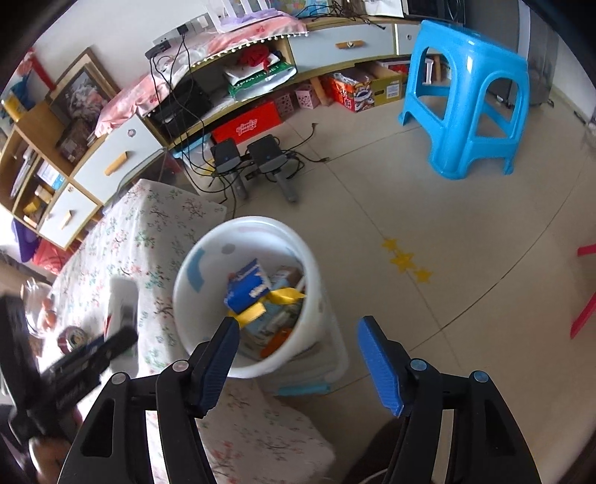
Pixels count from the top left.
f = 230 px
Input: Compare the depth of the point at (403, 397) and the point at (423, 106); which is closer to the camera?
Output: point at (403, 397)
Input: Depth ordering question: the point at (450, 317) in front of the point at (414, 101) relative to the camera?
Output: Yes.
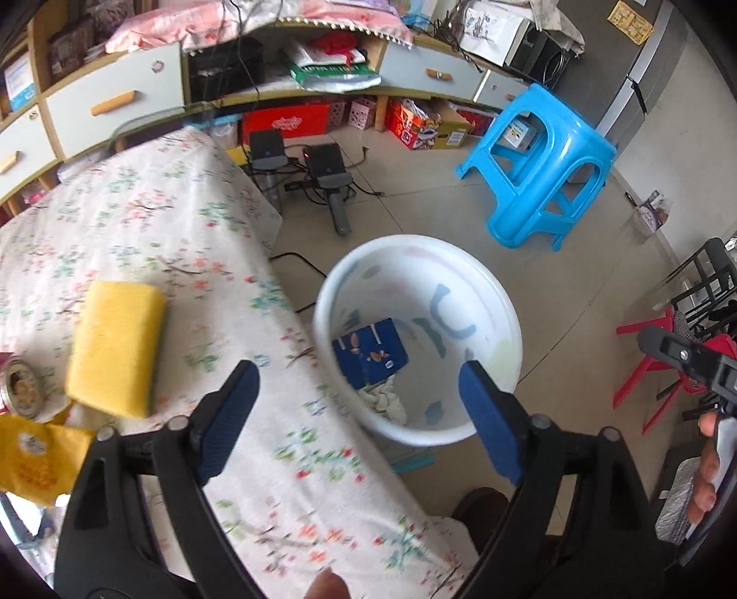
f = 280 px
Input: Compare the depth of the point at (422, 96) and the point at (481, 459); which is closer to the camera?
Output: point at (481, 459)
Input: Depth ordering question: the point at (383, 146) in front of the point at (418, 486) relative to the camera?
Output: No.
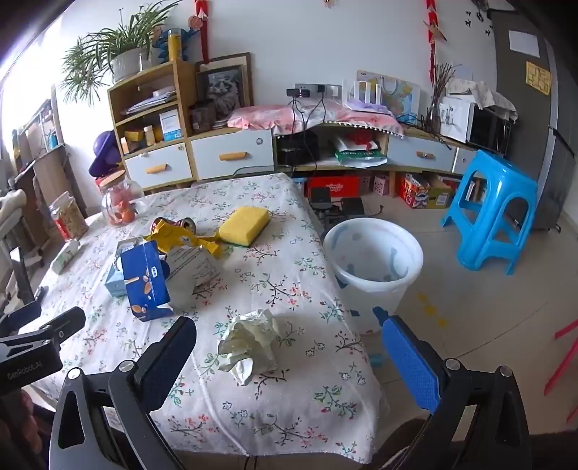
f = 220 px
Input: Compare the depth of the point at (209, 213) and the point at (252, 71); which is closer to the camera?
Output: point at (209, 213)
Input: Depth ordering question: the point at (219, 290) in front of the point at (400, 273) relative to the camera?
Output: Yes.
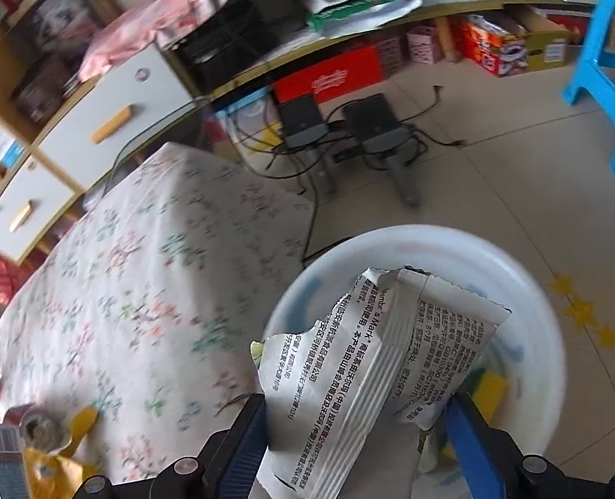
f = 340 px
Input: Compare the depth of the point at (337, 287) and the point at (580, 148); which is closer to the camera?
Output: point at (337, 287)
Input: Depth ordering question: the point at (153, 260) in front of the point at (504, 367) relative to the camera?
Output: No.
